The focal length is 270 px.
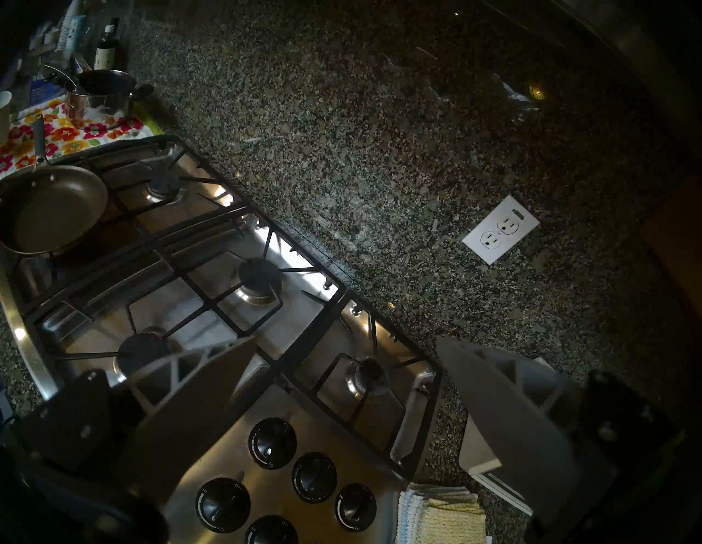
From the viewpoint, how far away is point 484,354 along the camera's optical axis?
88mm

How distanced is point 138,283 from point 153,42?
2.488 feet

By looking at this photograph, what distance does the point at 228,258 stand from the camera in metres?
0.50

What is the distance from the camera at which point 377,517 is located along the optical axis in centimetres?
33.5

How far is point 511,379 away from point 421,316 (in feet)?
1.77

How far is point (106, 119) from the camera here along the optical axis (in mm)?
549

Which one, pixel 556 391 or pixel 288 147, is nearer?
pixel 556 391

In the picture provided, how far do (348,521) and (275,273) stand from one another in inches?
16.60

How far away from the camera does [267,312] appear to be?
1.514ft

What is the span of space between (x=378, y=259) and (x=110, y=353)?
1.628 feet

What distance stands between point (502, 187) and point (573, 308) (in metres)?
0.26

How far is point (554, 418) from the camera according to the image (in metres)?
0.06

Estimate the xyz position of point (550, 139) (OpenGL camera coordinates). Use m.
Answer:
(0.298, 0.188, -0.339)

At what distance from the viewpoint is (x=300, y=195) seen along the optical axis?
0.61 m

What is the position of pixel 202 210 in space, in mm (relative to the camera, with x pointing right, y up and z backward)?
(-305, 124, -547)

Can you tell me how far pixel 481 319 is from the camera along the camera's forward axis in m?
0.53

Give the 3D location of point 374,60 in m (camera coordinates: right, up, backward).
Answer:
(0.047, 0.346, -0.405)

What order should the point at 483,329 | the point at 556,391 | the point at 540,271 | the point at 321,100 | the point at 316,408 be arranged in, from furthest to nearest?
1. the point at 483,329
2. the point at 321,100
3. the point at 540,271
4. the point at 316,408
5. the point at 556,391

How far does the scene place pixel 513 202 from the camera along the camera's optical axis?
40.8 cm

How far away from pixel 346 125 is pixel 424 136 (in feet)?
0.49

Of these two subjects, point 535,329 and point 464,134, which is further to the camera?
point 535,329

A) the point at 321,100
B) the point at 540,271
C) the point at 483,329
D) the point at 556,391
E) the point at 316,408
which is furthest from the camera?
the point at 483,329

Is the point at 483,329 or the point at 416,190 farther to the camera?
the point at 483,329
